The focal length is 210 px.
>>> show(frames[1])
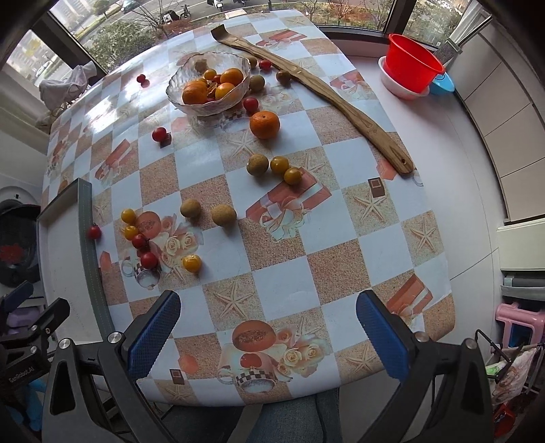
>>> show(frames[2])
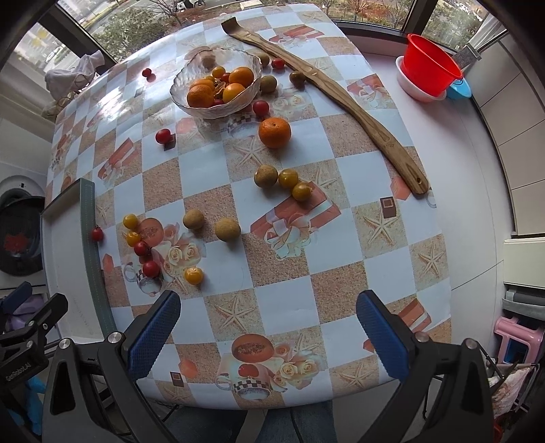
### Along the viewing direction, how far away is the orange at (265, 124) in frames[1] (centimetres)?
23.1 cm

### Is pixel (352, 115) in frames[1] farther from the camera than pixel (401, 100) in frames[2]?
no

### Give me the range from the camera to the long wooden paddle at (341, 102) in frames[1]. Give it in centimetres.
24.6 cm

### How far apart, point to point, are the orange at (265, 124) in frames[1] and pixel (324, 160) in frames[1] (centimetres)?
8.7 cm

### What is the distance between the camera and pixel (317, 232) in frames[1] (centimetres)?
24.1 cm

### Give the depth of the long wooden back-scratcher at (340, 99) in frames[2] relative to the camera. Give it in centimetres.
22.9 cm

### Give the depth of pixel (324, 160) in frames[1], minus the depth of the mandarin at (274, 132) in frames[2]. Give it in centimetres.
3.4 cm

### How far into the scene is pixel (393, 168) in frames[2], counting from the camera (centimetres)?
22.6 cm

